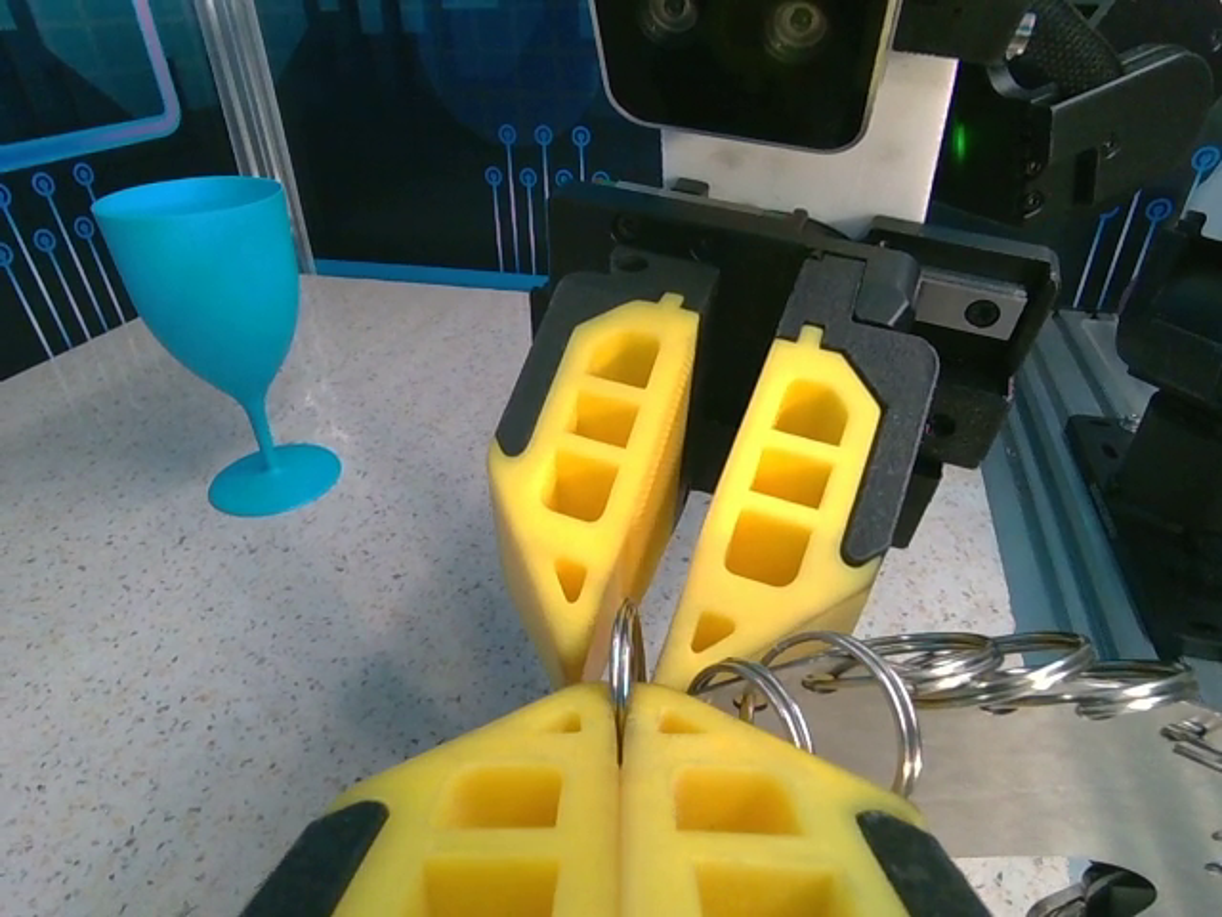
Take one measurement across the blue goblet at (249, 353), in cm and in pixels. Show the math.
Physical size ≈ 18.3 cm
Edge pixels: (179, 181), (309, 501)
Size in pixels = sqrt((309 - 179)^2 + (501 - 181)^2) = 345 px
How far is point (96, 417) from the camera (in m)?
0.516
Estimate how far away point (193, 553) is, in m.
0.389
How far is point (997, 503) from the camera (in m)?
0.421
